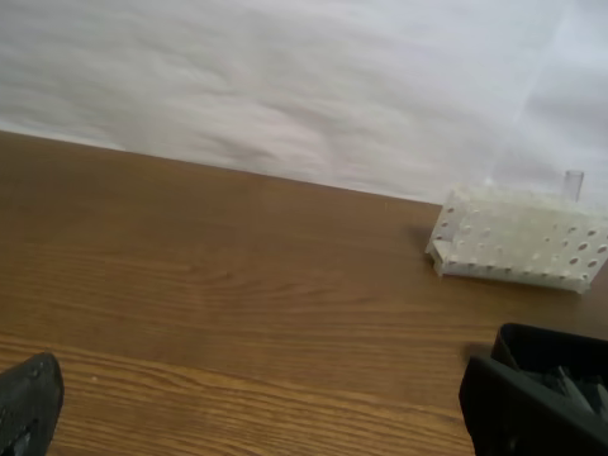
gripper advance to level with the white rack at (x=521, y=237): 0.33 meters.
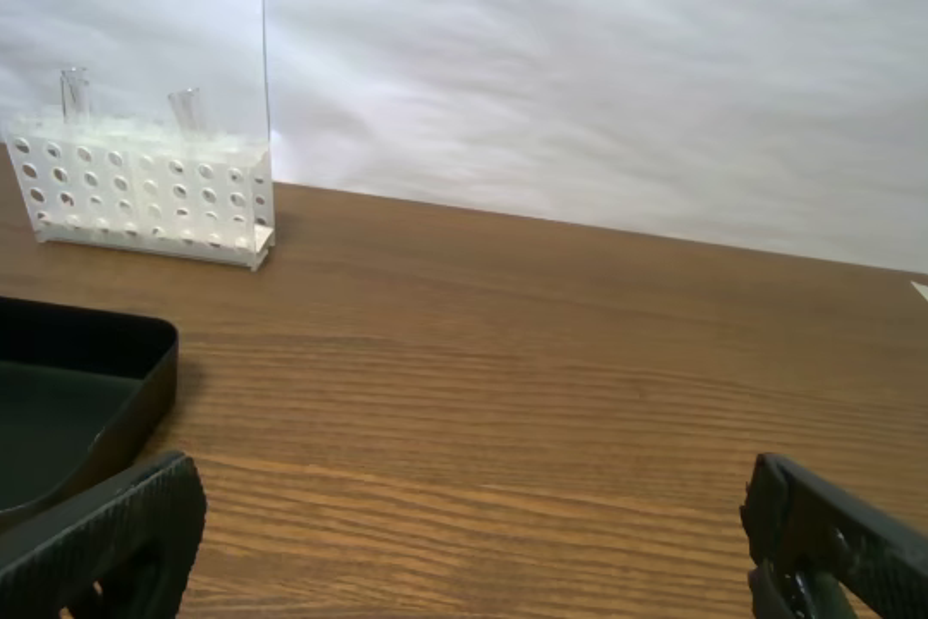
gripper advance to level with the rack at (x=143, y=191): 0.32 meters.
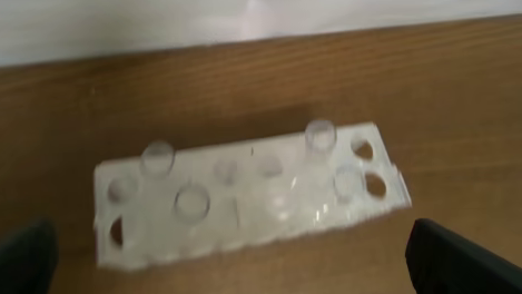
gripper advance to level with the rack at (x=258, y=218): 0.09 meters.
